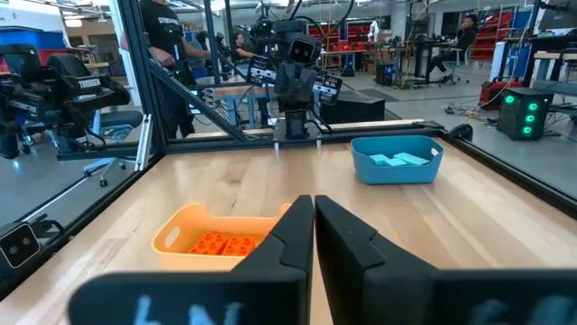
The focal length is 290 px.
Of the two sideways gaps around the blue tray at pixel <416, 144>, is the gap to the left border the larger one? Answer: yes
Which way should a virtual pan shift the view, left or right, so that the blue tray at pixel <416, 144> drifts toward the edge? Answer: left
